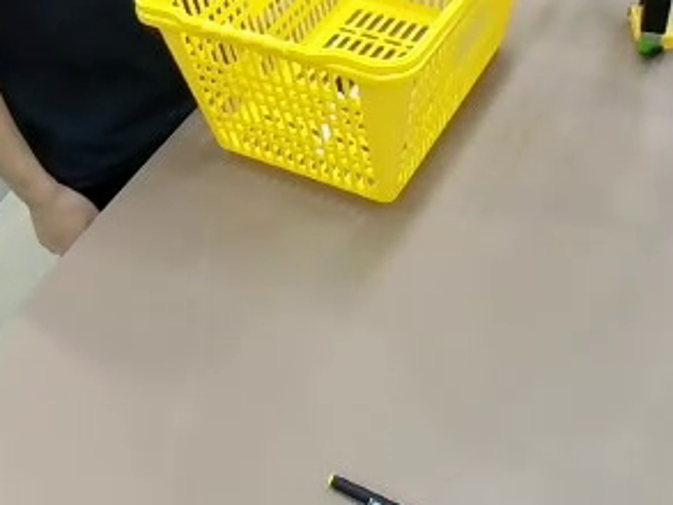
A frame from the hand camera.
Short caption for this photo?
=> Plastic basket on a table
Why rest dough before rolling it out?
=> Resting relaxes the gluten, so the dough rolls out more easily without springing back.
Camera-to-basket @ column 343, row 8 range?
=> 916 mm.
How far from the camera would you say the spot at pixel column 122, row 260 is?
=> 727 mm.
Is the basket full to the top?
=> No, the basket isn't full to the top.
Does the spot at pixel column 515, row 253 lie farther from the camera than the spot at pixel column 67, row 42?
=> No.
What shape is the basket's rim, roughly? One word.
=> Rectangular
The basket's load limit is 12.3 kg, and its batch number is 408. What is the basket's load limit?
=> The basket's load limit is 12.3 kg.
